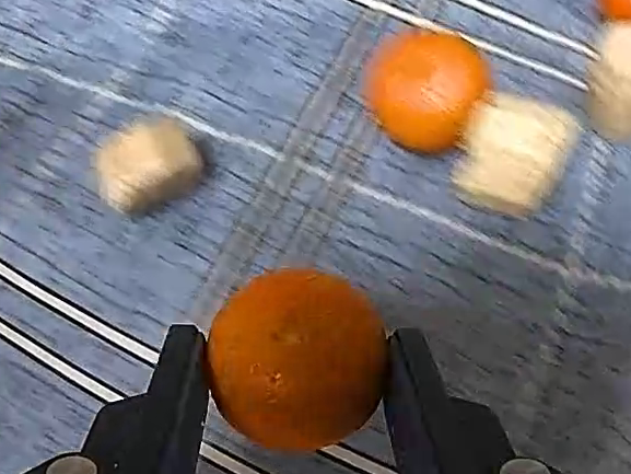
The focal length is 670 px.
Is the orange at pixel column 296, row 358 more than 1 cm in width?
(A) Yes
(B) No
A
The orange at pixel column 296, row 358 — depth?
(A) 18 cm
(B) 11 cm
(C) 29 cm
B
